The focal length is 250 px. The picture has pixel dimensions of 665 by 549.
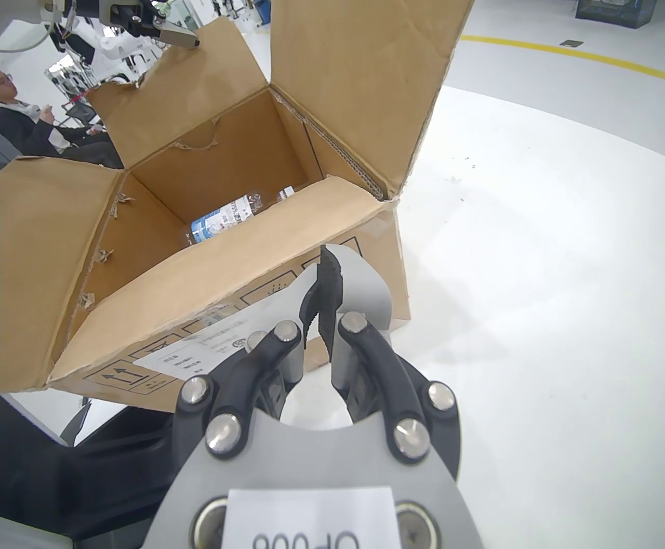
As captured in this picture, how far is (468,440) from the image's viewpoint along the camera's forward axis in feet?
0.613

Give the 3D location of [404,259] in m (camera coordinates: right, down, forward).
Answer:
(0.098, -0.010, 0.295)

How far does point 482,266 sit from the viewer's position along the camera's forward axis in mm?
257

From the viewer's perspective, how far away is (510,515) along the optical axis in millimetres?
154

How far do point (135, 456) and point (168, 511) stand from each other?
2.455 feet

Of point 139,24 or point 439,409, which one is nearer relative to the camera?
point 439,409

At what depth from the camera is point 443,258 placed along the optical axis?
0.278 meters

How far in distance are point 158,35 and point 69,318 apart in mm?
348

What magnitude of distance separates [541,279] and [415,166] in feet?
0.764

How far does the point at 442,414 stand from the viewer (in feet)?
0.211

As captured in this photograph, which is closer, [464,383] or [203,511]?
[203,511]

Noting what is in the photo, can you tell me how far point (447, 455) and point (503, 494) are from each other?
18.6cm

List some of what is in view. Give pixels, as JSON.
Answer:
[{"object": "clear water bottle", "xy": [222, 218]}]

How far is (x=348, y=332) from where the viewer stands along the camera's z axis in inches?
3.17

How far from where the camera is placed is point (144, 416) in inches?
24.57

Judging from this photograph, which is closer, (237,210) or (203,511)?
(203,511)

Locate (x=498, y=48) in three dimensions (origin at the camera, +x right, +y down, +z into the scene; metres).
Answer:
(1.291, -1.593, 1.626)

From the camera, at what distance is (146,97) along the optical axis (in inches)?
12.72
